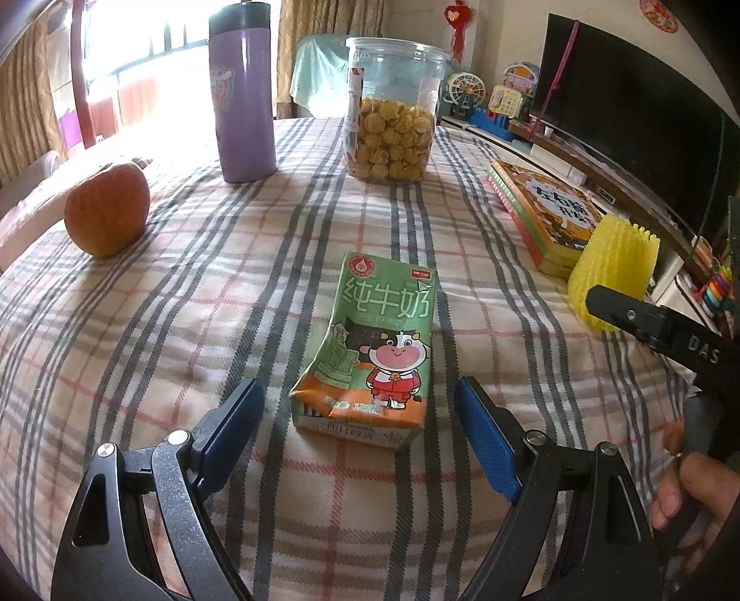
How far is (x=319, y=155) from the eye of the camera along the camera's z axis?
12.14 inches

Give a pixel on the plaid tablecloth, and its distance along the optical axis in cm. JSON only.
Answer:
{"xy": [185, 324], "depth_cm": 13.7}

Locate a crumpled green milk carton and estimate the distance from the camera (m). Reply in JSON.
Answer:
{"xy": [376, 352], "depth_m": 0.109}

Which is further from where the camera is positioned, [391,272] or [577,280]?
[577,280]

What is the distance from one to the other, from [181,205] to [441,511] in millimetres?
309

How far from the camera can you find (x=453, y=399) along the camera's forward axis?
0.124 meters

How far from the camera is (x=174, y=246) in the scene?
191 mm

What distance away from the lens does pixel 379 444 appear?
0.103 m

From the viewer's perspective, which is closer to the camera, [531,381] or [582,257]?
[531,381]

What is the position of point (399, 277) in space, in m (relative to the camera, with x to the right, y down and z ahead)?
(0.021, -0.013, 0.134)

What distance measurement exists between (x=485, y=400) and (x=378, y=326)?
0.052m

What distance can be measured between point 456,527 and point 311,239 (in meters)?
0.193

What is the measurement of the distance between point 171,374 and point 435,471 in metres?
0.130

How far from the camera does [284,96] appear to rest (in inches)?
66.92

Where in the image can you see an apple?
(107,215)

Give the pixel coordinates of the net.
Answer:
(611, 273)

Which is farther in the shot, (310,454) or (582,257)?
(582,257)

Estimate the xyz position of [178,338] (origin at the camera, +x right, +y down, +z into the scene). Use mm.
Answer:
(-94, 18, 130)

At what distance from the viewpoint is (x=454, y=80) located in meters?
1.229

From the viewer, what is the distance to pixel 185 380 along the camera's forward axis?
0.115 m

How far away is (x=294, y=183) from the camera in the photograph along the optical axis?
25.7 centimetres

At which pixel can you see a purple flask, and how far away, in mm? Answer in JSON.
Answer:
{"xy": [243, 93], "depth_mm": 195}
